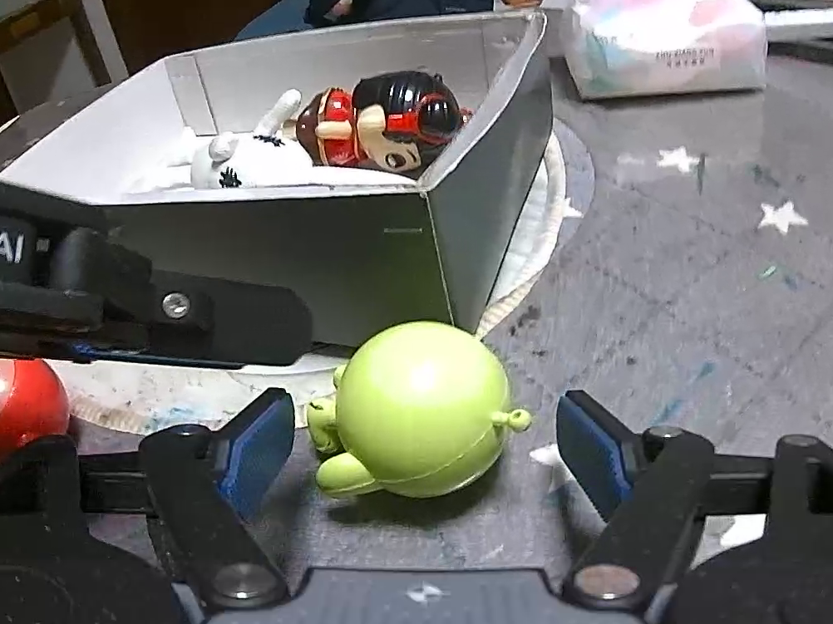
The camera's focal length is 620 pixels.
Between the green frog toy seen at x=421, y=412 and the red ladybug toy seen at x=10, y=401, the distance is six inches.
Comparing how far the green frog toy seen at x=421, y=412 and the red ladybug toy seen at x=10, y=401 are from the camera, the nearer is the green frog toy.
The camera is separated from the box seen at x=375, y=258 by eight inches.
